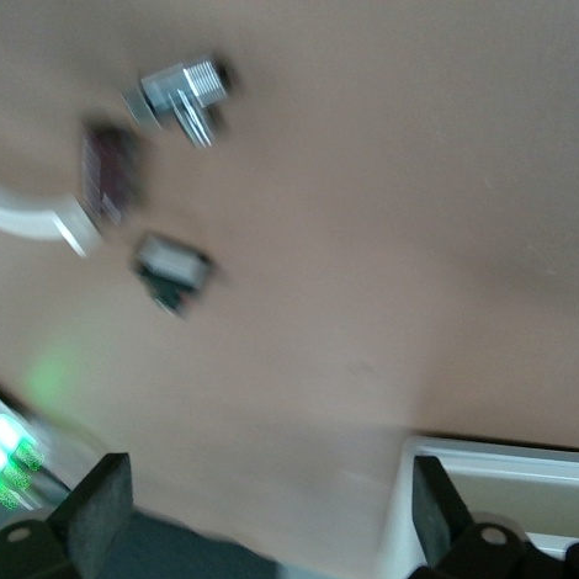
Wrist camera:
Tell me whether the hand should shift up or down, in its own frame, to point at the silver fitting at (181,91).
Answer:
You'd move up.
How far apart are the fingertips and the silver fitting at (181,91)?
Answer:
207 millimetres in a straight line.
